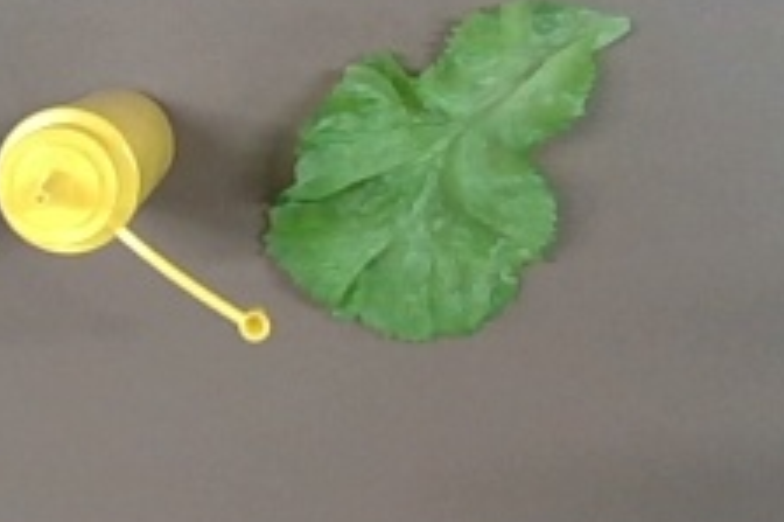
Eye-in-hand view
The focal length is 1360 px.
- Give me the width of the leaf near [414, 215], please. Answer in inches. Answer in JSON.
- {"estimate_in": 4.0}
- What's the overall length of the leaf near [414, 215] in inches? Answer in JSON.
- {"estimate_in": 5.7}
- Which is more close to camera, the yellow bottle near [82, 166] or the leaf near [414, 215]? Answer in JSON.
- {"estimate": "yellow bottle"}
